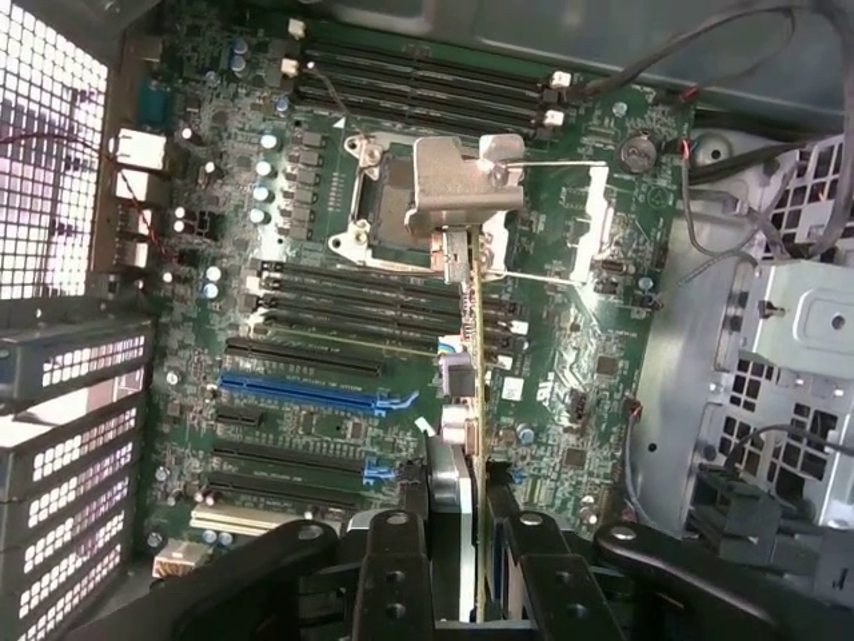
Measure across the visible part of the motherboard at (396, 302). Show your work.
Real span: about 28.7 cm
Edge pixels: (157, 268), (646, 339)
Span in the image = sqrt((646 - 157)^2 + (339 - 268)^2) = 494 px
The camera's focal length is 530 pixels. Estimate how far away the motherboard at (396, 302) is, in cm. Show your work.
Distance = focal length * real span / span in the image = 530 * 28.7 / 494 = 30.8 cm
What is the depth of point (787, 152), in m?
0.31
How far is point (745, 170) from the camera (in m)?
0.32
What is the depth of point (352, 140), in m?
0.29
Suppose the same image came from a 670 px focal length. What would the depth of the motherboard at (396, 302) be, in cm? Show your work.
Distance = focal length * real span / span in the image = 670 * 28.7 / 494 = 38.9 cm
